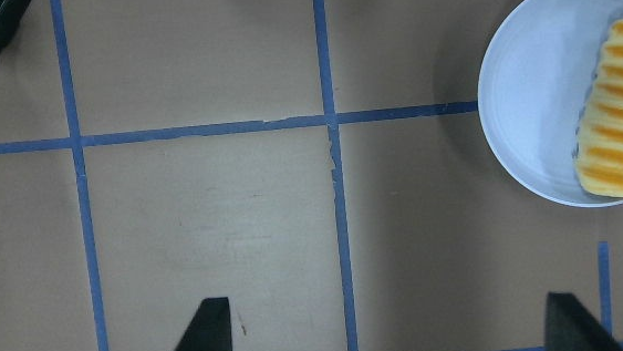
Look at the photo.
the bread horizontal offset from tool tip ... right: 22 centimeters
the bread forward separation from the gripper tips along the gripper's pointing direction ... 28 centimeters
